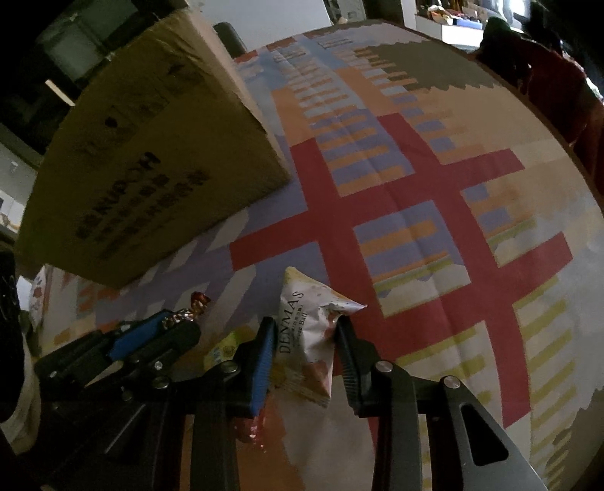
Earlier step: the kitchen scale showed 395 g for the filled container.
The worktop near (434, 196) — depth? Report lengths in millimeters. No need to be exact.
Roughly 142 mm.
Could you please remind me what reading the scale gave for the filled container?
395 g
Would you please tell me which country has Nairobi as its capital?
Kenya
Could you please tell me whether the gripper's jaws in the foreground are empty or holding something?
The jaws are holding a small wrapped item between them.
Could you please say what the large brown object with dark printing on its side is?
A cardboard box
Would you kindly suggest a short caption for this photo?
Robot gripper grasping a wrapped item over a patterned table
